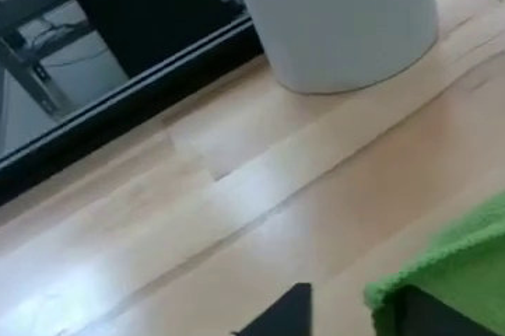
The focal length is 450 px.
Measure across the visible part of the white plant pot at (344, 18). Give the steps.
Actual size ≈ 9.7 cm
Edge pixels: (258, 30), (437, 30)
Apparent size = 437 − 258 = 179 px
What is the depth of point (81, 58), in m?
2.741
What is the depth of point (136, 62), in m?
2.238
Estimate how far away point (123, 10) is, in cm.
208.7
